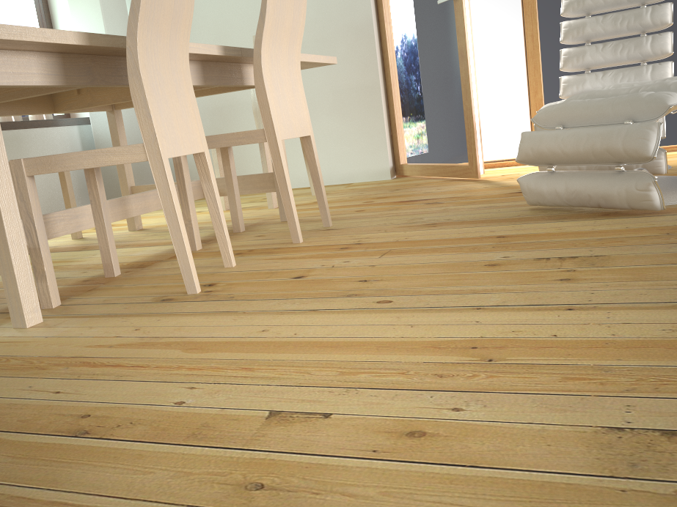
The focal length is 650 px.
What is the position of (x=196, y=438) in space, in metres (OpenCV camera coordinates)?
(-0.21, 0.27, 0.96)

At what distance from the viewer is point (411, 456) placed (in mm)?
833

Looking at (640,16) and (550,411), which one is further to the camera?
(640,16)

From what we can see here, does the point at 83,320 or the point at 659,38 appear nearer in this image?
the point at 83,320

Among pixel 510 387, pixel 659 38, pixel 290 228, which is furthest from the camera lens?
pixel 659 38

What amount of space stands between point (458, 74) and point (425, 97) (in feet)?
1.23

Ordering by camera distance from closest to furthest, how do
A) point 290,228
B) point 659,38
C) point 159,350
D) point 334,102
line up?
point 159,350 < point 290,228 < point 659,38 < point 334,102

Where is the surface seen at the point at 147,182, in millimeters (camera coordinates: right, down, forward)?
(-1394, -524, 4760)

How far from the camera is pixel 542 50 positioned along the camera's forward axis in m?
4.01

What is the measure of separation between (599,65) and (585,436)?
315 centimetres

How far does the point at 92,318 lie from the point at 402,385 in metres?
1.02

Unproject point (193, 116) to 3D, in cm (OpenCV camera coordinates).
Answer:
(-46, -43, 204)

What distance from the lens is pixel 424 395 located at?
3.30 feet

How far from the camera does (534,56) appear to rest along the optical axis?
4016 millimetres

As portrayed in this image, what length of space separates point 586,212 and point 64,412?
6.09 feet

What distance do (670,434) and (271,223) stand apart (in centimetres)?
238

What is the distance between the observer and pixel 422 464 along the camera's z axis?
810 mm

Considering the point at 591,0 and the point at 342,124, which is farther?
the point at 342,124

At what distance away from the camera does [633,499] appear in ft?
2.26

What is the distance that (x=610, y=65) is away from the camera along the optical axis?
11.4 ft

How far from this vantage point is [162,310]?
173 centimetres

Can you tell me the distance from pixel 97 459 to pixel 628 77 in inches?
129

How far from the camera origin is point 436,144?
13.1 feet
